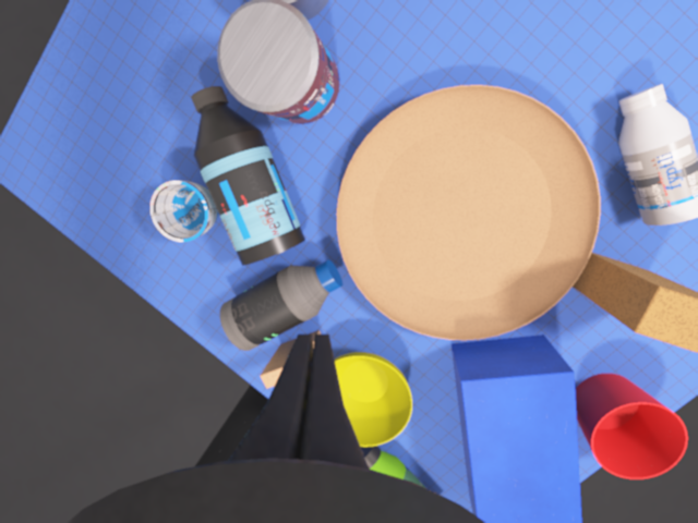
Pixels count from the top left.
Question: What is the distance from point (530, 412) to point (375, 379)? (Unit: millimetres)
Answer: 160 millimeters

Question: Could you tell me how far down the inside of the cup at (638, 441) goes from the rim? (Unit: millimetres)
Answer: 62 millimeters

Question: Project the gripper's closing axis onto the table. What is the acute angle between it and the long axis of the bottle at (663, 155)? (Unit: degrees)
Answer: 66 deg

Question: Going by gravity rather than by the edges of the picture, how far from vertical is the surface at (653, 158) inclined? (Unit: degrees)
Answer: 55 deg

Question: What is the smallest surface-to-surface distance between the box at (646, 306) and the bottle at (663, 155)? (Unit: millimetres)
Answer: 38 millimeters

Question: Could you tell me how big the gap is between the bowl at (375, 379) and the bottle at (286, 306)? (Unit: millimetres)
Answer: 49 millimeters

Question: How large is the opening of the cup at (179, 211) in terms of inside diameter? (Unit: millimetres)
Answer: 52 millimeters

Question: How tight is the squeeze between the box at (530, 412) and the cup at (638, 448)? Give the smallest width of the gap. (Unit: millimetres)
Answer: 16 millimeters

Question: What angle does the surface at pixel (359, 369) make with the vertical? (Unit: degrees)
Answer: 90 deg

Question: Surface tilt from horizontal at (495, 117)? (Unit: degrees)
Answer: 27 deg

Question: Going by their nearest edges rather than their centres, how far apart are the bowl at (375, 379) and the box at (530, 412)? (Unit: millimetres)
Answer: 47 millimeters

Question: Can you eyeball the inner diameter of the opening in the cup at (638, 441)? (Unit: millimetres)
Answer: 76 millimeters

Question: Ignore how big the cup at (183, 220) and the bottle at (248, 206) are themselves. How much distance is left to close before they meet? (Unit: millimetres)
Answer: 5 millimeters

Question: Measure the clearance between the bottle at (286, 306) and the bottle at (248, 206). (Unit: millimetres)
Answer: 19 millimeters

